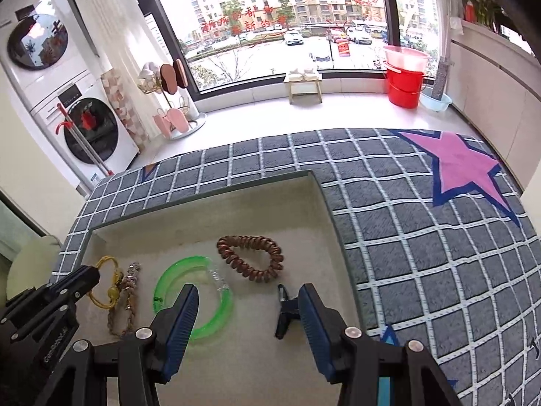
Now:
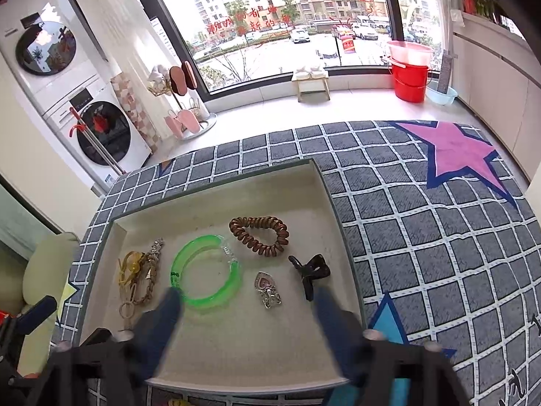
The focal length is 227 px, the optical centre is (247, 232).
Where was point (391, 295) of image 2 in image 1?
[394, 327]
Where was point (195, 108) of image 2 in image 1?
[185, 107]
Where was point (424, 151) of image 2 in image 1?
[429, 164]
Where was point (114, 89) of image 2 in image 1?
[104, 85]
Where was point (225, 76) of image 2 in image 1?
[216, 75]
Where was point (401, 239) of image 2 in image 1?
[406, 264]
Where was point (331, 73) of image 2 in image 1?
[324, 76]
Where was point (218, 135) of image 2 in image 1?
[207, 136]
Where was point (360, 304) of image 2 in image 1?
hidden
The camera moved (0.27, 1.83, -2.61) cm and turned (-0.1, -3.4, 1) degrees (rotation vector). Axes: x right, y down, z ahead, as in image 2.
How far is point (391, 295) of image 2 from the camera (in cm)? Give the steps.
Match in image 1: (394, 327)
Lens distortion: too large to triangulate
Depth by eye ≈ 15.5 cm
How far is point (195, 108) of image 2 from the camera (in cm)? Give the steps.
Match in image 1: (185, 107)
Lens distortion: too large to triangulate
Depth by eye ≈ 161.1 cm
